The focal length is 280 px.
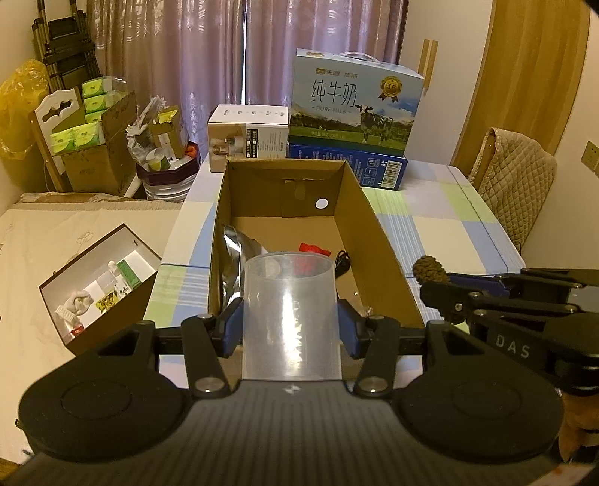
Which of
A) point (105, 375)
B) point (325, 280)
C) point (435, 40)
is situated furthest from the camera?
point (435, 40)

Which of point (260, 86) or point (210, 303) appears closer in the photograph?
point (210, 303)

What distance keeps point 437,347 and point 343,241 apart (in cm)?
43.1

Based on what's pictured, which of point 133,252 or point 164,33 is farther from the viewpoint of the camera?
point 164,33

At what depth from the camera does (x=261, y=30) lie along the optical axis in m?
1.13

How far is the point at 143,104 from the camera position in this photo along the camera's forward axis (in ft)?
4.29

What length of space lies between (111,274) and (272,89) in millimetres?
1226

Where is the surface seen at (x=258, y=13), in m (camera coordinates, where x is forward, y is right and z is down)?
(1.055, -0.179, -1.128)

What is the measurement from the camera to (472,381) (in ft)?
0.17

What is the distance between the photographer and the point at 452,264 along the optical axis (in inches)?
19.46

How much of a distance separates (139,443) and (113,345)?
0.146ft

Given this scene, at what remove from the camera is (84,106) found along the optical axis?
35.47 inches

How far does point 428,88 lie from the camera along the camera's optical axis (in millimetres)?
928

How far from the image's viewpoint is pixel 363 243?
0.41m

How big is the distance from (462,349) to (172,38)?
65.03 inches

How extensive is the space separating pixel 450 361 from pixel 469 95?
919 mm

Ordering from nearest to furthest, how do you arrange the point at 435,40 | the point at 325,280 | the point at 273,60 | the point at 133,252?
the point at 325,280 → the point at 133,252 → the point at 435,40 → the point at 273,60

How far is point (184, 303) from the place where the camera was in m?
0.38

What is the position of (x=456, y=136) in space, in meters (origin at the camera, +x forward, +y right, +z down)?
(0.762, 0.535, -0.335)

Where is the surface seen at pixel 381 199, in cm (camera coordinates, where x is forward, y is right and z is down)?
(62.0, 20.1, -8.9)

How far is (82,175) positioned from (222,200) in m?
0.87

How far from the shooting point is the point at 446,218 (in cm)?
59.7

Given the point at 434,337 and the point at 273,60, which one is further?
the point at 273,60
